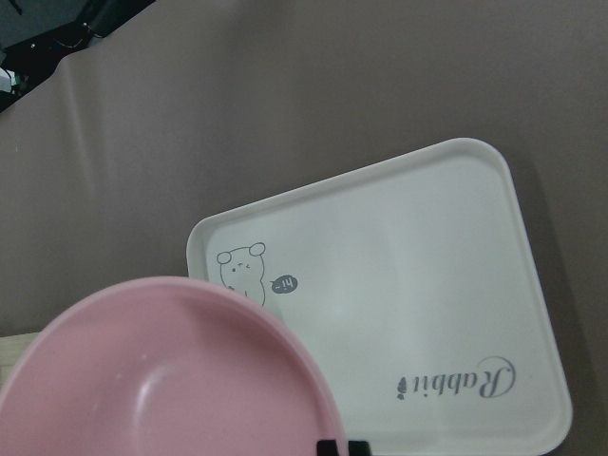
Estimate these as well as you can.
Depth reading at point (435, 103)? 0.345 m.
How far from point (435, 103) is point (488, 249)? 0.121 m.
Point (488, 249) is how far from the camera? 0.315 m.
